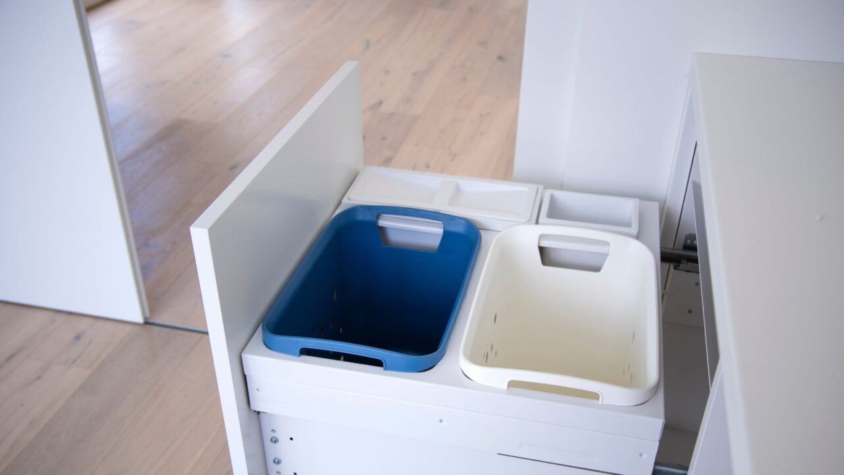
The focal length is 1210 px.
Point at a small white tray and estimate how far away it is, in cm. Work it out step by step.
Position in the image: (449, 195)
Endpoints: (353, 183), (539, 207)
Apparent span = √((539 - 353)² + (207 - 183)²) = 188 px
Real span ≈ 24.5 cm
Distance from the camera = focal length × real span / apparent span = 1210 × 24.5 / 188 = 157.7 cm
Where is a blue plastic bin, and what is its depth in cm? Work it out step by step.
Position in the image: (374, 292)
Endpoints: (262, 330), (475, 258)
Apparent span = √((475 - 262)² + (330 - 258)²) = 225 px
Real span ≈ 28.6 cm
Distance from the camera = focal length × real span / apparent span = 1210 × 28.6 / 225 = 153.8 cm
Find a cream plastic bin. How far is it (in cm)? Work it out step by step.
Position in the image: (566, 315)
Endpoints: (472, 303), (657, 328)
Apparent span = √((657 - 472)² + (328 - 303)²) = 187 px
Real span ≈ 22.8 cm
Distance from the camera = focal length × real span / apparent span = 1210 × 22.8 / 187 = 147.5 cm
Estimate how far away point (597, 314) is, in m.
1.48
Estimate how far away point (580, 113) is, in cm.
160.5
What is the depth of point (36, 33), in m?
1.72
